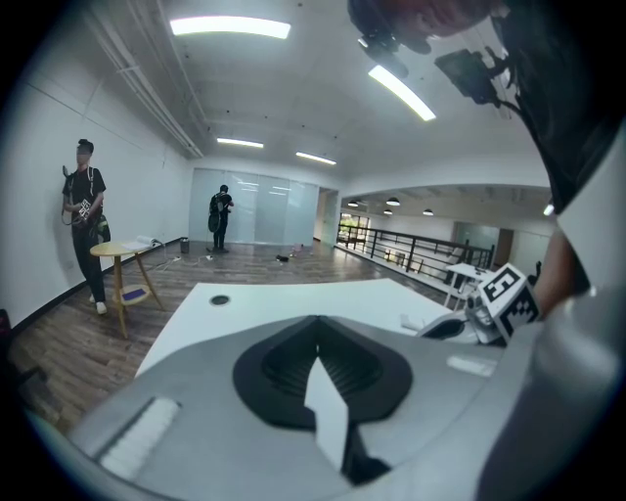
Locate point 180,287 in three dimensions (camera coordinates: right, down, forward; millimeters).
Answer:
(-1729, 502, 1491)

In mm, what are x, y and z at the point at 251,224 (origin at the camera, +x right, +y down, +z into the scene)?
(-1992, -744, 4432)

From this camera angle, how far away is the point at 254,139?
3.737m

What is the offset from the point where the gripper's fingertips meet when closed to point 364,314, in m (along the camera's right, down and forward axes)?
(0.143, 0.151, 0.312)

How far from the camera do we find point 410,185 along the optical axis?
2923 mm

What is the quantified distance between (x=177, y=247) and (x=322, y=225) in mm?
5004

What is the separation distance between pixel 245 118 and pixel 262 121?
0.434 m

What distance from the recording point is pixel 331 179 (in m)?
5.099

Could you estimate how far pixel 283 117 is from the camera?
3.006 m

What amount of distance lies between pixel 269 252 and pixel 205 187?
2.838 metres

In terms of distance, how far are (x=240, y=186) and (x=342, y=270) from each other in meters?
3.843

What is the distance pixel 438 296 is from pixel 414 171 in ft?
8.809

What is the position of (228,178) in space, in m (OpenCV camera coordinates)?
(-2.619, -2.104, 3.877)

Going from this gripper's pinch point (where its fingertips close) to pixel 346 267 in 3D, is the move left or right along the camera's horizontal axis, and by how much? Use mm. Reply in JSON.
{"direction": "right", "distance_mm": 718}

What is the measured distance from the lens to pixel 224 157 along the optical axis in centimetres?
365.5

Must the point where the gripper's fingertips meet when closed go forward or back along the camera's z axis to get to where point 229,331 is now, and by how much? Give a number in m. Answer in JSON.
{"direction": "forward", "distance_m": 0.159}

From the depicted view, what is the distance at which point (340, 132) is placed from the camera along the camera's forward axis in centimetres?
345.1

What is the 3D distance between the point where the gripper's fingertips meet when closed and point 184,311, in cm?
39.3

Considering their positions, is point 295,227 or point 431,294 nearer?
point 431,294

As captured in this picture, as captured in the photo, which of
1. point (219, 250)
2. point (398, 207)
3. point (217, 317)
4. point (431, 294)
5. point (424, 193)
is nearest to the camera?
point (217, 317)

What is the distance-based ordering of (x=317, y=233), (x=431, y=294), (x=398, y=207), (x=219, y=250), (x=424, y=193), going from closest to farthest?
1. (x=431, y=294)
2. (x=219, y=250)
3. (x=424, y=193)
4. (x=398, y=207)
5. (x=317, y=233)

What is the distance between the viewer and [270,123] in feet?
10.207

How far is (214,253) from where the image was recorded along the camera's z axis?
297.0 centimetres

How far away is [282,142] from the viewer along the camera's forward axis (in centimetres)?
409.9

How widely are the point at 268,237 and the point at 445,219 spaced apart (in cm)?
557.2

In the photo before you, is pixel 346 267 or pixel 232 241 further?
pixel 232 241
